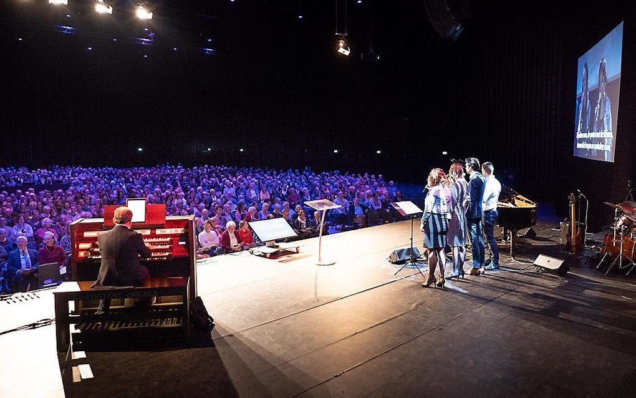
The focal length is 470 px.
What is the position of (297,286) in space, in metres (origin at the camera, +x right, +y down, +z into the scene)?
(-0.25, 1.04, 5.55)

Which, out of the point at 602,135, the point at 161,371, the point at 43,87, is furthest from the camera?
the point at 43,87

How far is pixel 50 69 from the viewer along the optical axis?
71.3 ft

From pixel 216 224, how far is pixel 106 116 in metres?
18.5

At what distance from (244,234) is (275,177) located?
7.77 meters

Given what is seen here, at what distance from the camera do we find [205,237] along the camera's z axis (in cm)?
730

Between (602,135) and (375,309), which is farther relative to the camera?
(602,135)

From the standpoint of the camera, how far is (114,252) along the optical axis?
12.6ft

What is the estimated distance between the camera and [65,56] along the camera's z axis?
21.8m

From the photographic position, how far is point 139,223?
440 centimetres

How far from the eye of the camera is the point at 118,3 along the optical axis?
7.96m

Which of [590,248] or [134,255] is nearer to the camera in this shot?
[134,255]

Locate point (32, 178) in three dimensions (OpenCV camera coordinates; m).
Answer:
(-10.56, -0.77, 17.33)

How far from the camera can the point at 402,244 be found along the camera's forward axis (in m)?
7.92

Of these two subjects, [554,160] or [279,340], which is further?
[554,160]

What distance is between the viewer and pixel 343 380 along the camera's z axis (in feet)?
10.8

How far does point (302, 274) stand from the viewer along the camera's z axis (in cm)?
610

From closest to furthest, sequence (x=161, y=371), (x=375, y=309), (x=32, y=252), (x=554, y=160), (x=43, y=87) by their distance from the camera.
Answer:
(x=161, y=371) < (x=375, y=309) < (x=32, y=252) < (x=554, y=160) < (x=43, y=87)

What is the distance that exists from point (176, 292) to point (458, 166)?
3.47m

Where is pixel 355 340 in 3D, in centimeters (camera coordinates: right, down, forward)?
(31, 120, 397)

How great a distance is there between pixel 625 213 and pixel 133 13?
8.15 m

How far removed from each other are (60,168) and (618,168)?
67.3 feet

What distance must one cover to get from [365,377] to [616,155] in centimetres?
658
